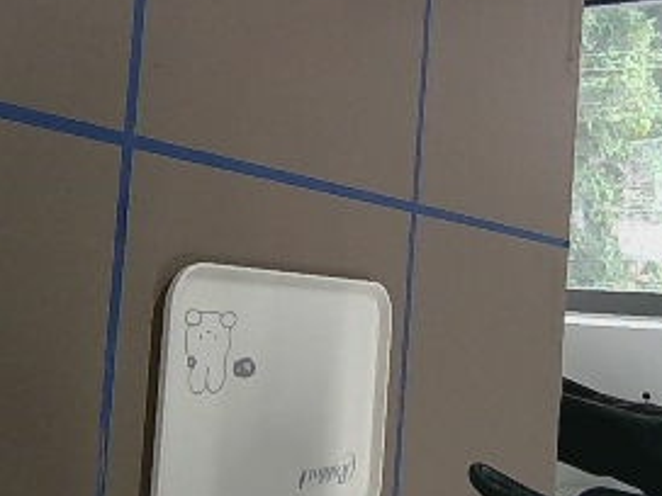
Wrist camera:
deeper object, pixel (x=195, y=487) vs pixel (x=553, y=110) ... Pixel (x=553, y=110)
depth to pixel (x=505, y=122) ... 50.3 in
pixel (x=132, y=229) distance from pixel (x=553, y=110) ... 29.0 in
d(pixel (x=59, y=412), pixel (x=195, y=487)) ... 5.9 in
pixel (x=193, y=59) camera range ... 33.2 in
